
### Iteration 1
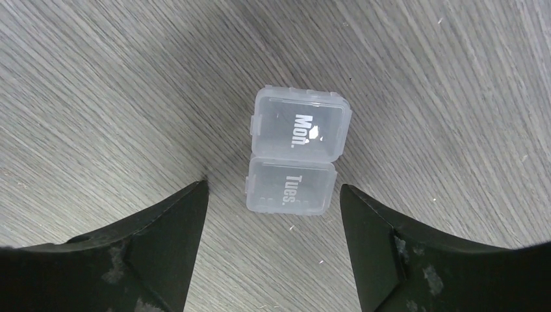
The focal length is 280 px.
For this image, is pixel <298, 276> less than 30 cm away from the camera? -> Yes
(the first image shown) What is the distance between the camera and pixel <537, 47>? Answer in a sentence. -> The estimated depth of pixel <537, 47> from the camera is 13.1 cm.
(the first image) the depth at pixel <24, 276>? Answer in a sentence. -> Measured from the camera, pixel <24, 276> is 4.7 cm away.

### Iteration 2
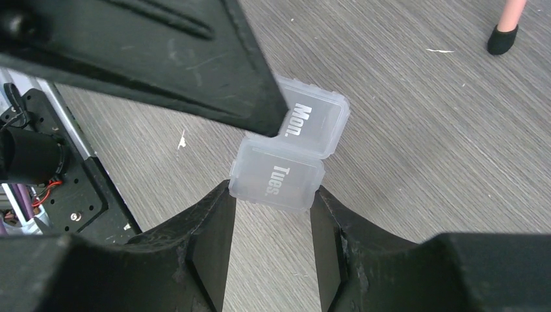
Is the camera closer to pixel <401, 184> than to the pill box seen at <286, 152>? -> No
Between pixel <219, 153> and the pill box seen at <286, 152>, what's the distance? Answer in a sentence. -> Between pixel <219, 153> and the pill box seen at <286, 152>, the distance is 20.7 cm.
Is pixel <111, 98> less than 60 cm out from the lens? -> Yes

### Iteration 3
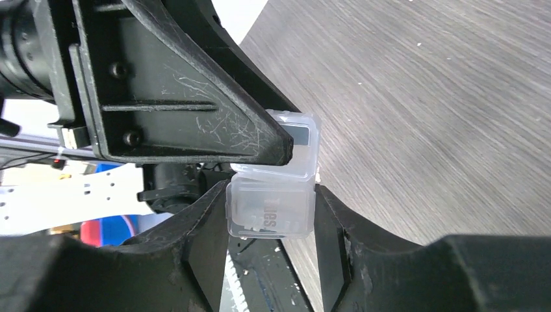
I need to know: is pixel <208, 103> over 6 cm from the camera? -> Yes
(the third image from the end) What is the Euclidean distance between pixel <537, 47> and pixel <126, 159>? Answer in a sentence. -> In the real scene, pixel <537, 47> and pixel <126, 159> are separated by 20.5 cm, point to point.
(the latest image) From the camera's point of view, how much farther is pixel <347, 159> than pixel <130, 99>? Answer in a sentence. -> Subtracting the depth of pixel <130, 99> from that of pixel <347, 159> gives 20.7 cm.
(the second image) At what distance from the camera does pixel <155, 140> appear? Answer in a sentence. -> From the lens, pixel <155, 140> is about 33.2 cm away.
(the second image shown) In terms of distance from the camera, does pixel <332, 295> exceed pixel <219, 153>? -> No
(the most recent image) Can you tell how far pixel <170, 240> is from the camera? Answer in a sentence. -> The photo places pixel <170, 240> at a depth of 7.3 cm.
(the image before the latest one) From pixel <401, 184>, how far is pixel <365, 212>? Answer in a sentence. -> Pixel <365, 212> lies at a distance from pixel <401, 184> of about 4.4 cm.
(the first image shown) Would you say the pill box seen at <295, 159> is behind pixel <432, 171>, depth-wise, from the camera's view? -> No
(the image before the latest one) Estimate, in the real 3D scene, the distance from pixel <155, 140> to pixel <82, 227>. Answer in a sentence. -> The real-world distance between pixel <155, 140> and pixel <82, 227> is approximately 13.4 cm.
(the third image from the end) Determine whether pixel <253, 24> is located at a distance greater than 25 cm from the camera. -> No
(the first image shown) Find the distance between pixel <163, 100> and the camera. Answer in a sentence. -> The camera's distance to pixel <163, 100> comes out to 13.1 cm.
